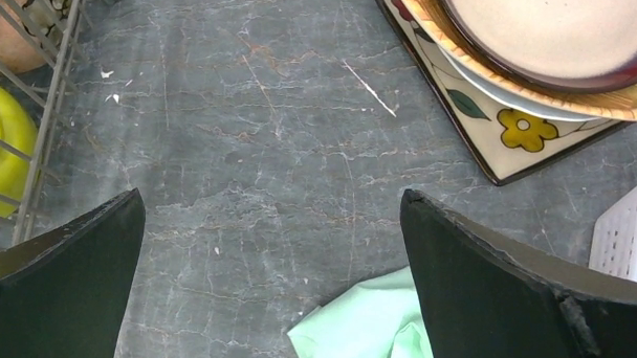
Of the two objects the woven tan plate seen at (625, 105) and the white plate seen at (524, 105), the farther one from the fingertips is the woven tan plate.
Which way the square flowered plate seen at (518, 142) moves to reach the woven tan plate seen at (625, 105), left or right in the image: right.
